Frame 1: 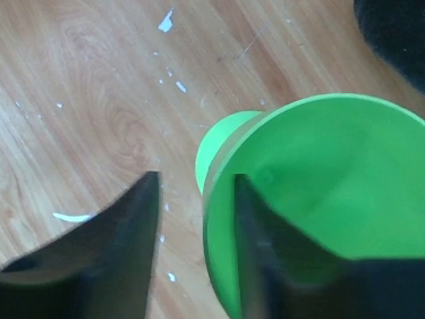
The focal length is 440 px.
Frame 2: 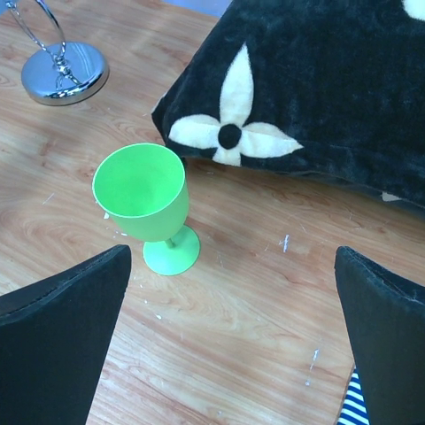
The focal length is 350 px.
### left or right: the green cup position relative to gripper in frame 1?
right

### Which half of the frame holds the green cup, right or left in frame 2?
left

